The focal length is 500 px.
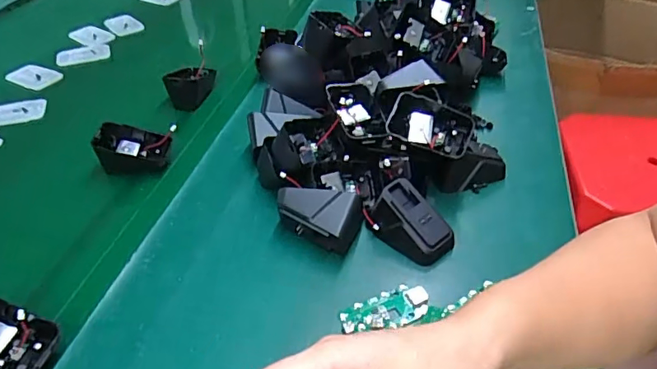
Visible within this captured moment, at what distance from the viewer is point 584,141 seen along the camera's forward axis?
3.348ft

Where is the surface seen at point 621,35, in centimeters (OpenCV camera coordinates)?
(74.9, -38.2, 129.0)

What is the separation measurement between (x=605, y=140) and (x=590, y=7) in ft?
1.58

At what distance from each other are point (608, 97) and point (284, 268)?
3.052 ft

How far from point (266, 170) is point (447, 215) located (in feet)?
0.53

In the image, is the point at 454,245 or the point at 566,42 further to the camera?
the point at 566,42

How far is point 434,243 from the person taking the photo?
1.291ft

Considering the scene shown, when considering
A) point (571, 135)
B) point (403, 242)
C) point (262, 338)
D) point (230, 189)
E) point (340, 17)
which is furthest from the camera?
point (571, 135)

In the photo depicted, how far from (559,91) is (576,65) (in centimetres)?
6.0

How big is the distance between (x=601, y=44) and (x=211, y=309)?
1318 millimetres

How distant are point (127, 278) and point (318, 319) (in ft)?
0.50

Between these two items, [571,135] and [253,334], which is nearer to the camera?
[253,334]

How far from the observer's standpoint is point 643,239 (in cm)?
31.3

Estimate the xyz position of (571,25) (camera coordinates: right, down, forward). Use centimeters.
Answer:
(62.5, -40.9, 129.5)

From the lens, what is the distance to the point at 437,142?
17.40 inches

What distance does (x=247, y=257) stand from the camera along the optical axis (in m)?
0.41

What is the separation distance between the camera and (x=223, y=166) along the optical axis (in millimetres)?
501

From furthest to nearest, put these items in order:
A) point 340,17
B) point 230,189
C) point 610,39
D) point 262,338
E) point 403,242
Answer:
point 610,39
point 340,17
point 230,189
point 403,242
point 262,338

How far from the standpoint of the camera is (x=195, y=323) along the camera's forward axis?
1.170ft

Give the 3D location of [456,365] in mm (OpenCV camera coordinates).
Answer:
(56, 79, 221)

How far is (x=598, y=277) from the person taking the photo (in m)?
0.29

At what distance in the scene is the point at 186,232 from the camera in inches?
16.86

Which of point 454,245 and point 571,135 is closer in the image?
point 454,245
